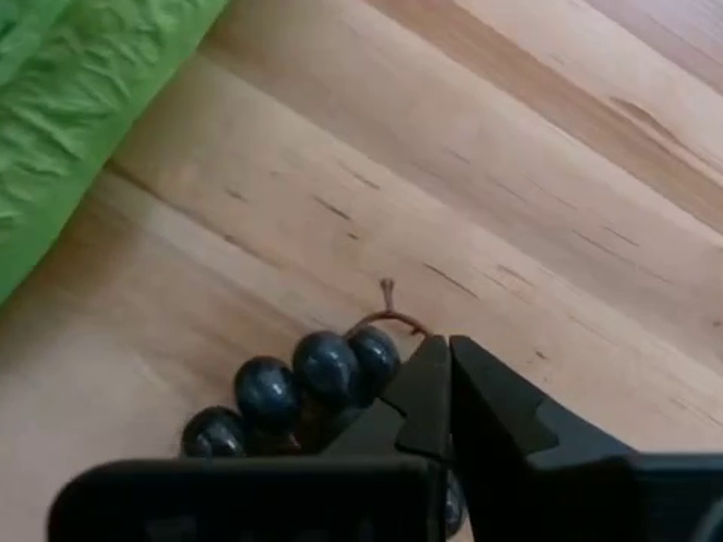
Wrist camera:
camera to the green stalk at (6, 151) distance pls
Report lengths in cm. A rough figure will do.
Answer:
12
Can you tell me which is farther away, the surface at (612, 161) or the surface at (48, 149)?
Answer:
surface at (612, 161)
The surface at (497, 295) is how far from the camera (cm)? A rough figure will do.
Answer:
16
